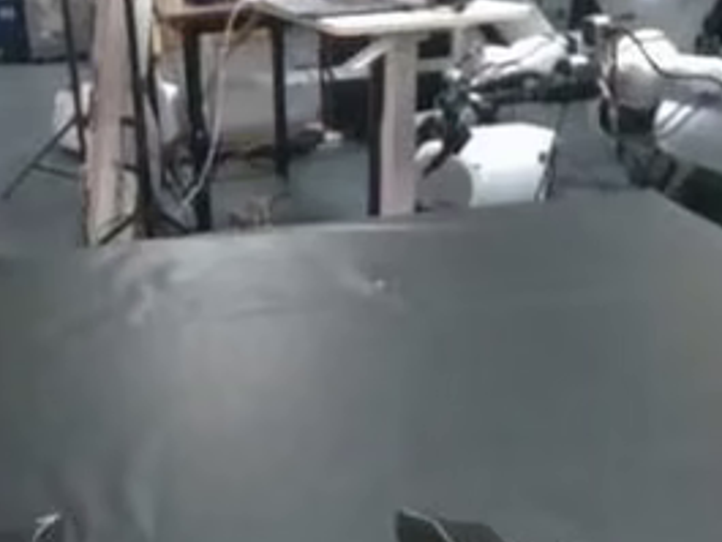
- Let me know the depth of the surface at (162, 336). Answer in a sentence.
- The camera sees the surface at (162, 336) at a depth of 49.5cm.
- What is the depth value of the surface at (164, 521)? Tell me briefly.
- The surface at (164, 521) sits 34.9cm from the camera.
- Estimate depth: the surface at (298, 497). Tell me briefly.
- The surface at (298, 497) lies at roughly 36.7cm from the camera.
- Checking: how far is the surface at (268, 502) from my camera right now? Tell me briefly.
- The depth of the surface at (268, 502) is 36.3cm.
- Is the surface at (246, 491) nearer to the camera than the surface at (595, 72), or the other way round? Answer in a sentence.
- Checking the surface at (595, 72) against the surface at (246, 491), the one with less depth is the surface at (246, 491).
